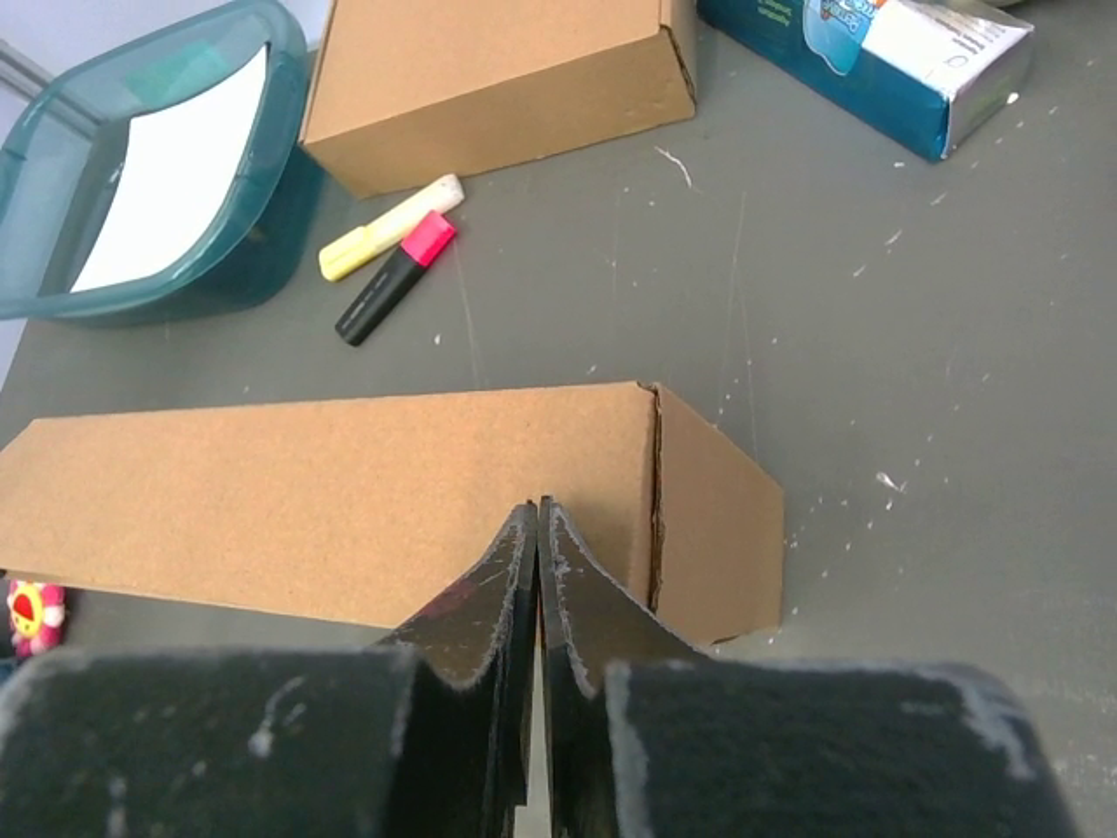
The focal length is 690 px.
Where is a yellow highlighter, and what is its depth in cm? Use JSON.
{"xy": [370, 240], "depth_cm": 47.4}
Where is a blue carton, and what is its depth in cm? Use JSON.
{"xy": [925, 70], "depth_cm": 30.7}
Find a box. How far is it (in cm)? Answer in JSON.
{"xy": [431, 88], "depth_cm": 42.1}
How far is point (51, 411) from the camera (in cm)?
60.8
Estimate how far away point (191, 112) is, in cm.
59.3
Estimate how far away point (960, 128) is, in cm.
32.0
